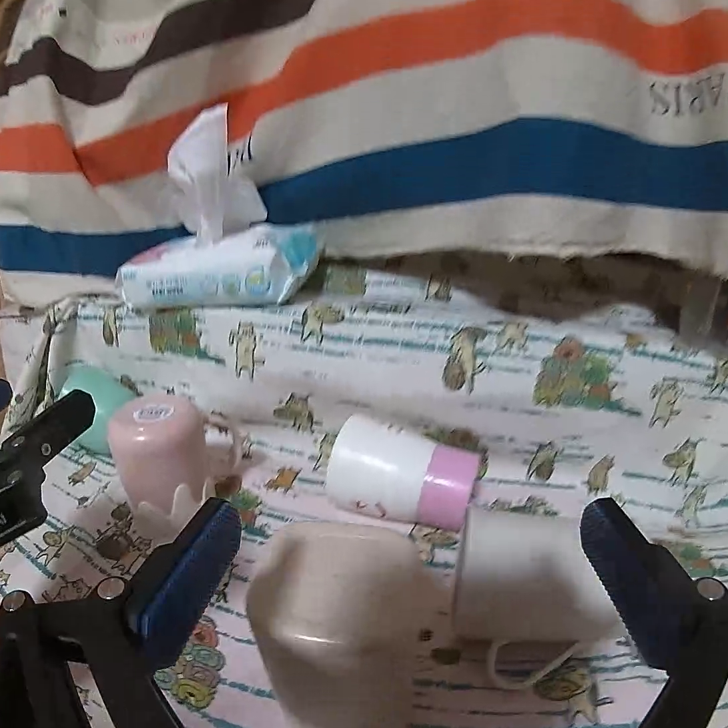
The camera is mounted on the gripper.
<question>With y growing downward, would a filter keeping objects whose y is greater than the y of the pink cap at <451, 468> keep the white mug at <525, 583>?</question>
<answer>Yes</answer>
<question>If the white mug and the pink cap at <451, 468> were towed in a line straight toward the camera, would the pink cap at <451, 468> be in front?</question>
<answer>No</answer>
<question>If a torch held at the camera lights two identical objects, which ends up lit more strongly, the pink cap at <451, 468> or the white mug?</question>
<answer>The white mug</answer>
